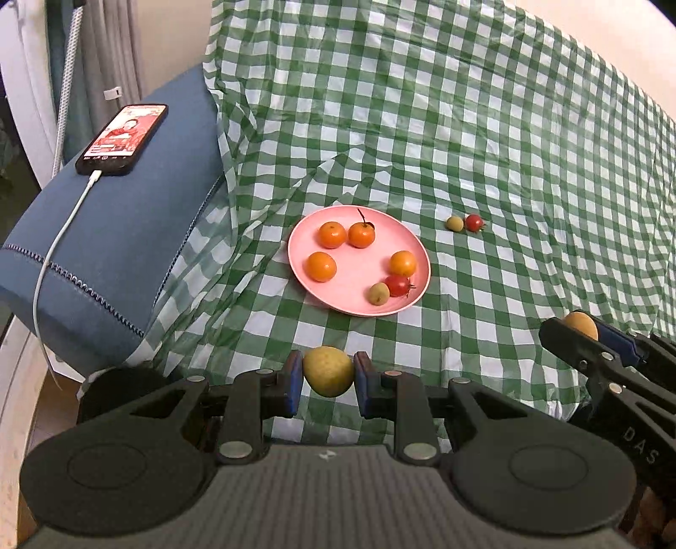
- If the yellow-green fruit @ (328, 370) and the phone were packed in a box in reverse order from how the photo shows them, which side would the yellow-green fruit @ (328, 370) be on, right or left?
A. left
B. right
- A. left
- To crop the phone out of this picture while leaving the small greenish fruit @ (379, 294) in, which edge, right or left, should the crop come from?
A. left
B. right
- A. left
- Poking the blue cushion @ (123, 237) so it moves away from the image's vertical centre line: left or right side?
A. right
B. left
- A. right
